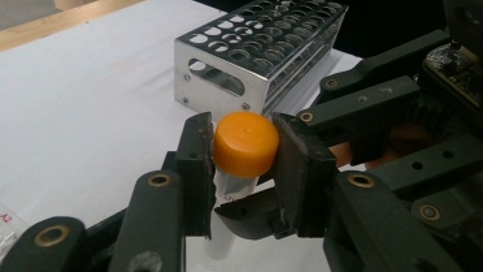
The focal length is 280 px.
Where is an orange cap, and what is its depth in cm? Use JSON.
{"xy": [246, 142], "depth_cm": 9.3}
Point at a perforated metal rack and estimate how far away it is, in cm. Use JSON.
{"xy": [246, 56], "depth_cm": 26.0}
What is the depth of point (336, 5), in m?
0.381
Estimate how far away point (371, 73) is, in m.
0.122
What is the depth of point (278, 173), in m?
0.096
